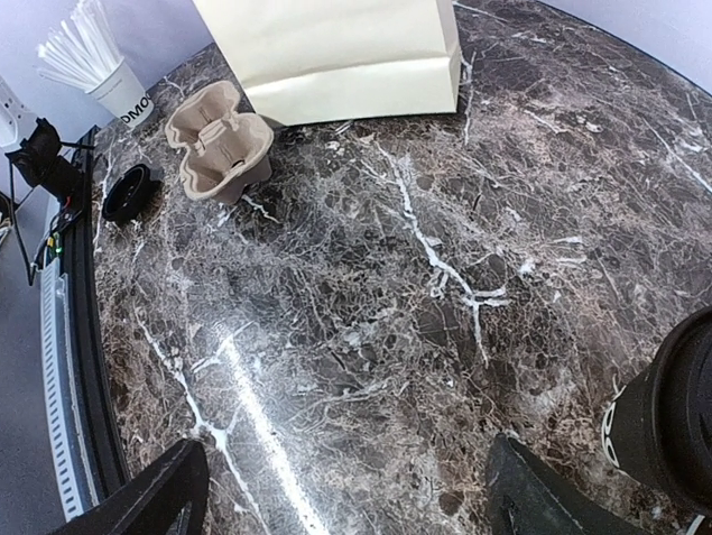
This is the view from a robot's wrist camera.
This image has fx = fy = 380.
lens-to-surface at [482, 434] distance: 220 mm.
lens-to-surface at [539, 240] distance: 266 mm.
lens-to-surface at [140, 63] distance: 625 mm.
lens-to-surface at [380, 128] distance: 367 mm.
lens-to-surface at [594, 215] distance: 259 mm.
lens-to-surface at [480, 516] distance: 195 mm.
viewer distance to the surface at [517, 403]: 221 mm.
